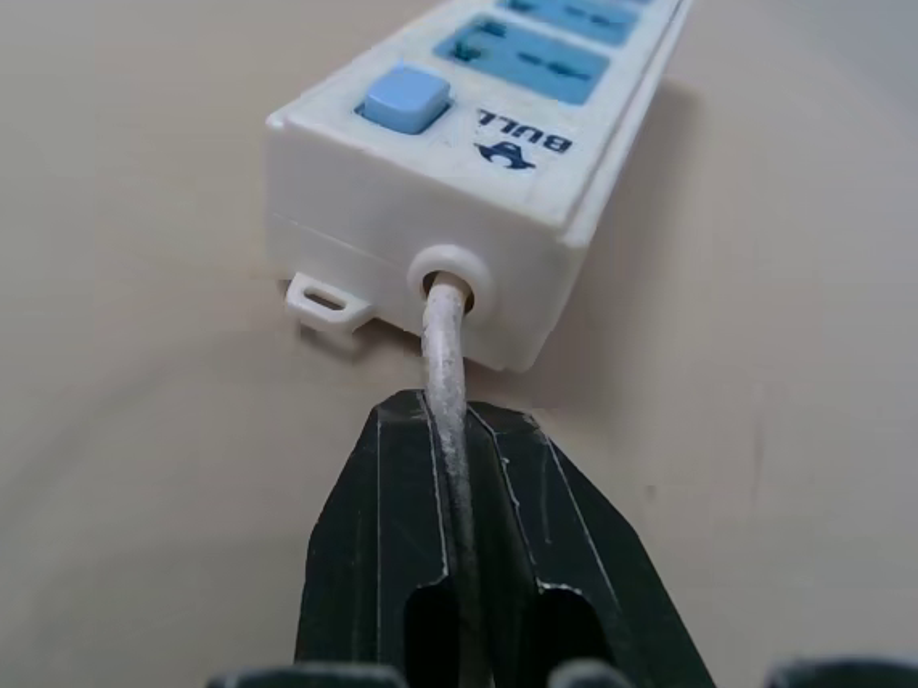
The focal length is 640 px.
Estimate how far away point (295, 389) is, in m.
0.122
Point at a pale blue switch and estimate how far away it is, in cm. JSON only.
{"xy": [409, 98], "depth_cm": 10.6}
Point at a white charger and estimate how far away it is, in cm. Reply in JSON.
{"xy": [462, 151], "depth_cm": 10.4}
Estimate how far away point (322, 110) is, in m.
0.106
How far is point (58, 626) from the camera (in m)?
0.090
